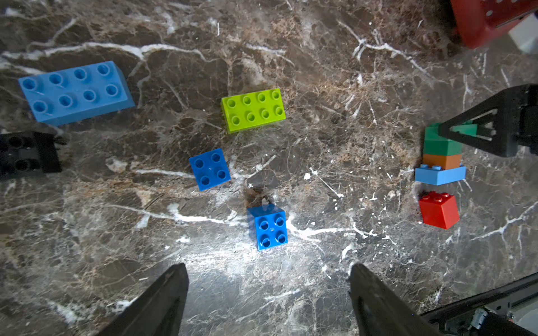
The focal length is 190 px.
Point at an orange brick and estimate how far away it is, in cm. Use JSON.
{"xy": [449, 162], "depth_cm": 27.7}
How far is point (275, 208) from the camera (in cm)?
20.0
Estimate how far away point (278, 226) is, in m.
0.183
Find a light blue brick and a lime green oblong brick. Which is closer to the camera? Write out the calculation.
Light blue brick: at (71, 95), depth ≈ 14.9 cm
Lime green oblong brick: at (251, 110), depth ≈ 19.5 cm
Compare the depths: 14.9 < 19.5
Closer to the camera: light blue brick
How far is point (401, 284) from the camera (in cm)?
29.4
